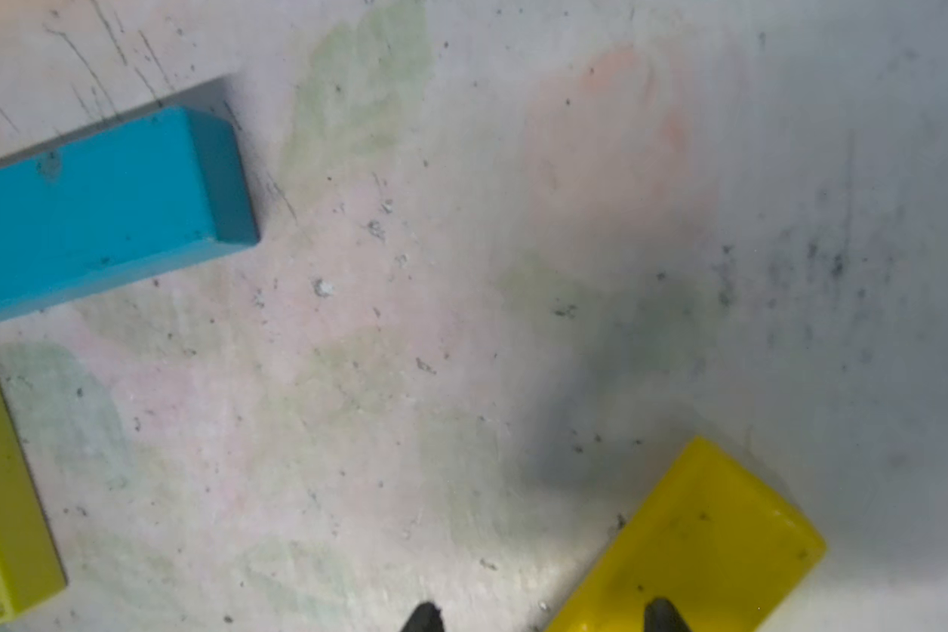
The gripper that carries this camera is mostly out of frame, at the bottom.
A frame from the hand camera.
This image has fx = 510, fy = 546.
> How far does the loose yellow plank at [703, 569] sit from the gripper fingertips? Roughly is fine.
4 cm
